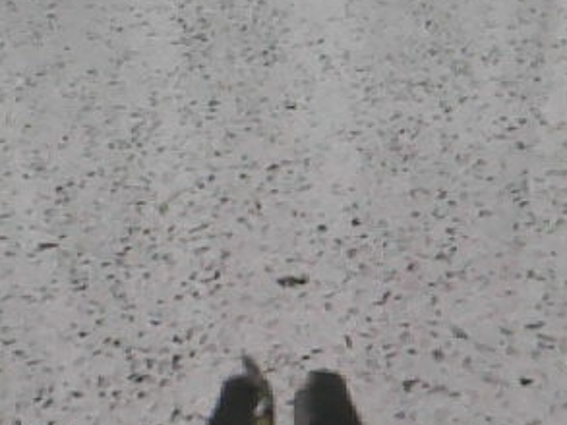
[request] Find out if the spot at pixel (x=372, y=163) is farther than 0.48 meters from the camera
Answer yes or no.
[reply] No
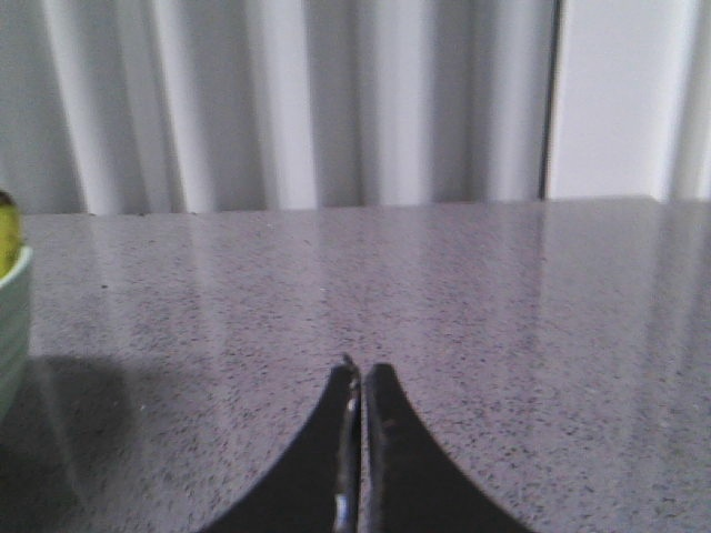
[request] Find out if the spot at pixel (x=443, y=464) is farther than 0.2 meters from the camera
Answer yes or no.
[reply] No
